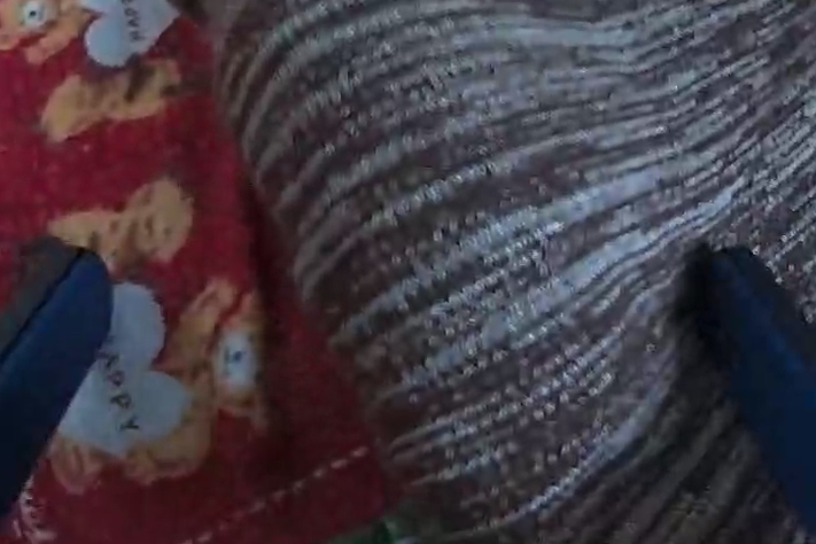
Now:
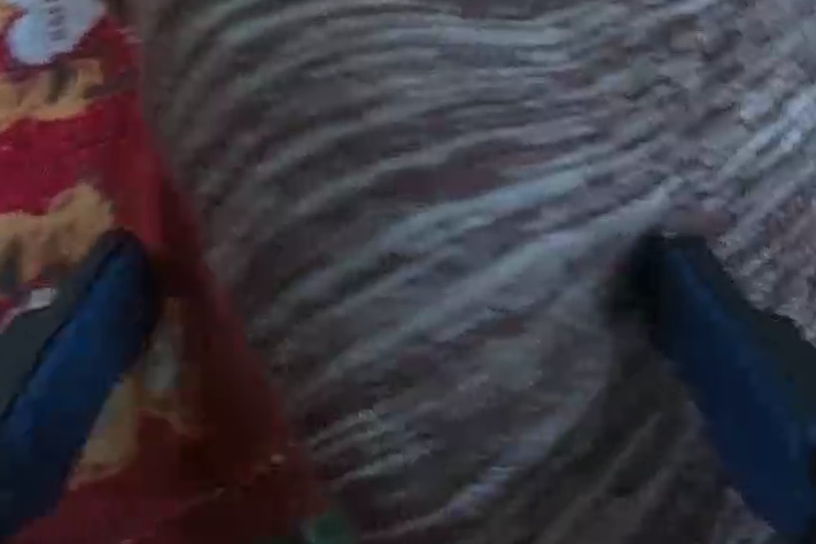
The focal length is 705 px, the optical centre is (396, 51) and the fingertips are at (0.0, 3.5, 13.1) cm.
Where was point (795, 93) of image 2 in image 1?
out of view
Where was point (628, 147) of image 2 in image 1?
[697, 147]
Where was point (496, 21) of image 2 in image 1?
[566, 22]
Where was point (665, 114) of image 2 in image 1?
[732, 113]
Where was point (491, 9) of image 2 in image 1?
[560, 12]
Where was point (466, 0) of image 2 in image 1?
[536, 1]
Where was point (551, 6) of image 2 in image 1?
[617, 8]
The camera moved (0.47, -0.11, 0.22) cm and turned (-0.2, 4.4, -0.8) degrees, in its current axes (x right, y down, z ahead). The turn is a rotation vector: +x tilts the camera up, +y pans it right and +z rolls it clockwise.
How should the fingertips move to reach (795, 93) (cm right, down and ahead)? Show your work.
In image 1: out of view, so can't triangulate
Estimated depth ≈ 12.5 cm
Right of the camera ≈ 8.0 cm
Down from the camera ≈ 0.8 cm
Offset = (right, down, depth) - fingertips = (8.0, 0.8, 12.5) - (0.0, 3.5, 13.1) = (8.0, -2.7, -0.6) cm
Would closing now pinch that exact spot? no
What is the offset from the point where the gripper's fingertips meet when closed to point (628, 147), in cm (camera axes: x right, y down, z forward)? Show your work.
In image 1: (697, 147)
Lens distortion: too large to triangulate
Estimated depth ≈ 11.1 cm
Right of the camera ≈ 3.8 cm
Down from the camera ≈ 1.6 cm
Offset = (right, down, depth) - fingertips = (3.8, 1.6, 11.1) - (0.0, 3.5, 13.1) = (3.8, -1.9, -2.0) cm
Would closing now pinch that exact spot? no
